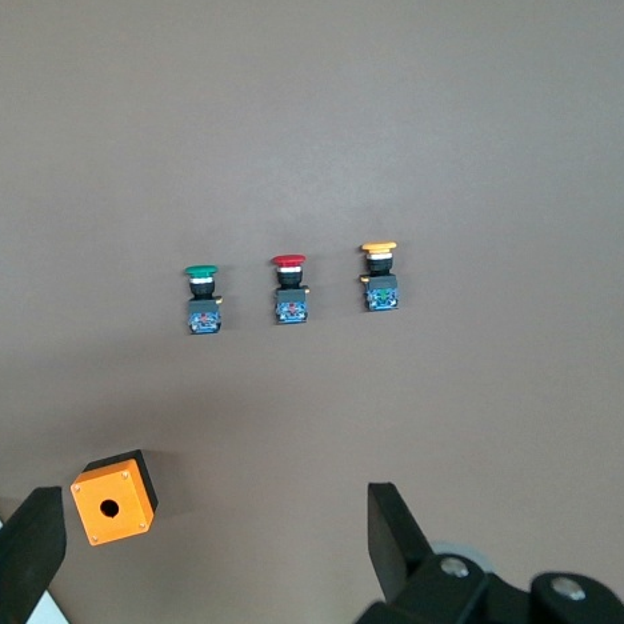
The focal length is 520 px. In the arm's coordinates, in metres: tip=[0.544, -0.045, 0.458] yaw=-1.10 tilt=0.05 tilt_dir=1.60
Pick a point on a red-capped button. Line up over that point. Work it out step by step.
Red-capped button: pixel (283, 260)
Spot straight below the gripper: (254, 319)
Gap right in the picture ≈ 0.034 m
Gap up in the picture ≈ 0.070 m
Picture right, in the arm's axes = (cos(yaw), sin(yaw)) = (cos(-1.10), sin(-1.10)) = (0.454, -0.891)
Picture up, in the arm's axes = (-sin(yaw), cos(yaw)) = (0.891, 0.454)
Move = gap right × picture right + gap up × picture up = 0.034 × (0.454, -0.891) + 0.070 × (0.891, 0.454) = (0.078, 0.001) m
New position = tip + move = (0.544, -0.045) + (0.078, 0.001) = (0.622, -0.044) m
Length of the move = √(0.078² + 0.001²) = 0.078 m
Lined up before moving (within 0.02 m)? 0.078 ≥ 0.02, so no
